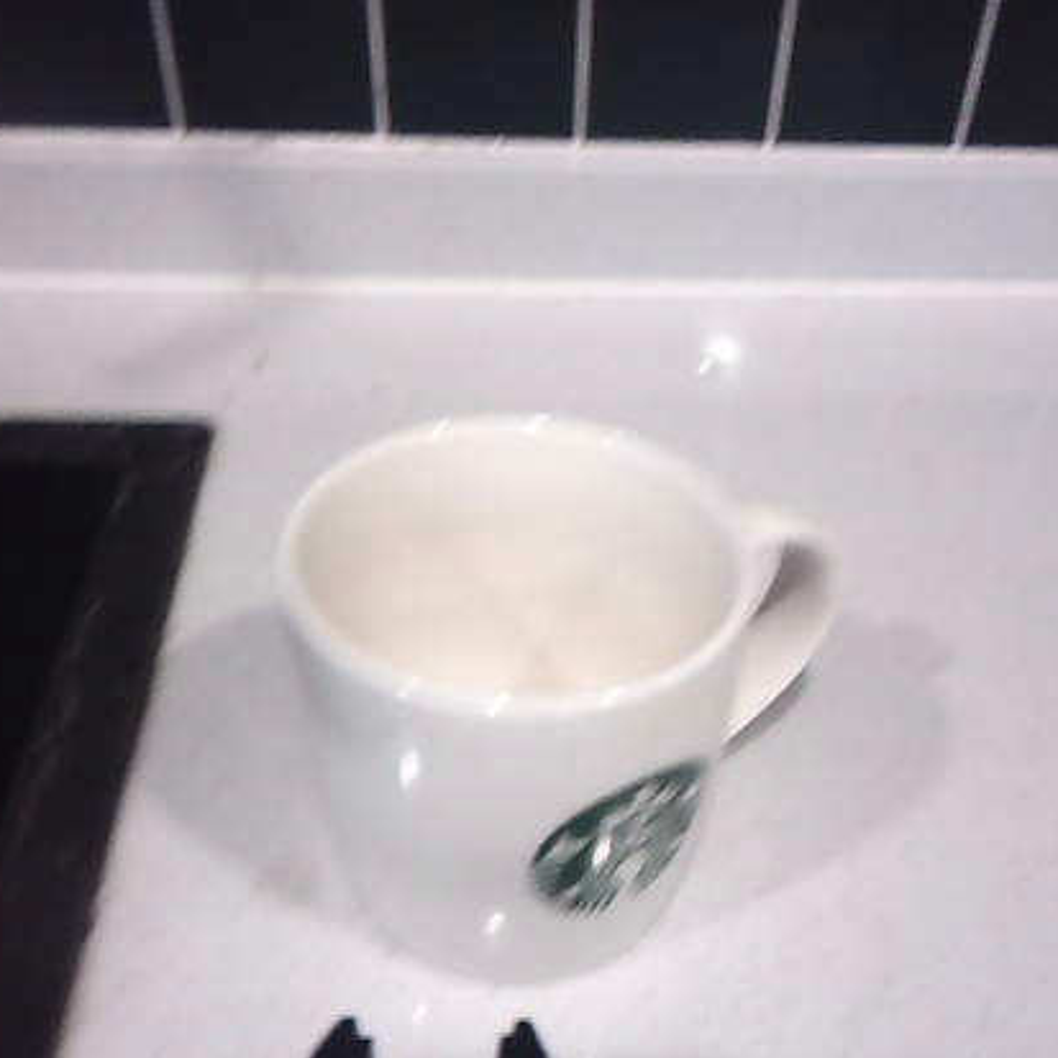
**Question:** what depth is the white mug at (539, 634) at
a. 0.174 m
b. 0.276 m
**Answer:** b

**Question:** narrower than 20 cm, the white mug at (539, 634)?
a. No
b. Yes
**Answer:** b

